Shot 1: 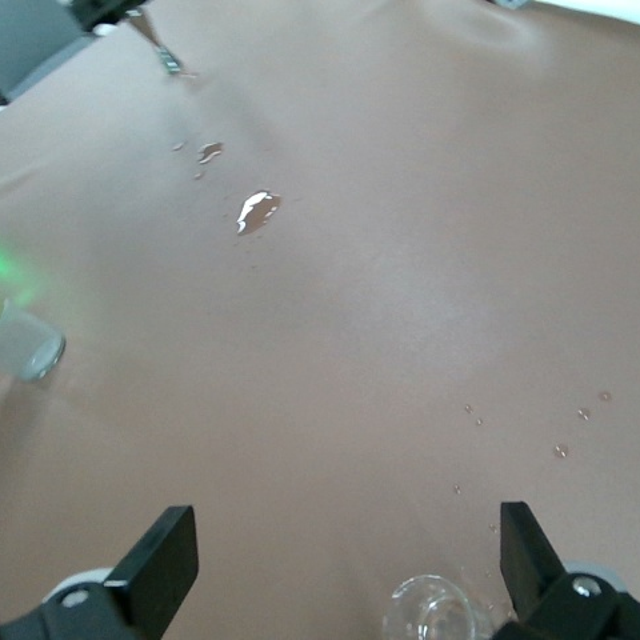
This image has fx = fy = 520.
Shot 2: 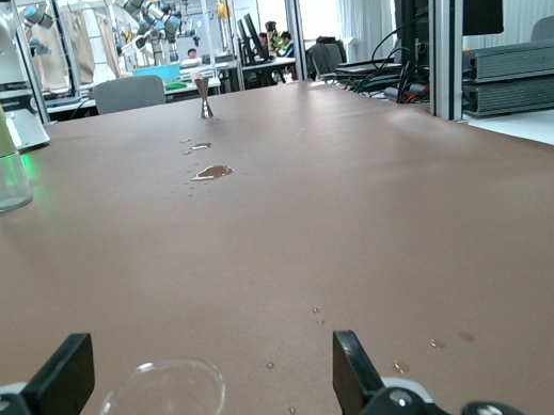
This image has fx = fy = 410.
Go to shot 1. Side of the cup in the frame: right.
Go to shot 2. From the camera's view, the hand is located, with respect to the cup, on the right.
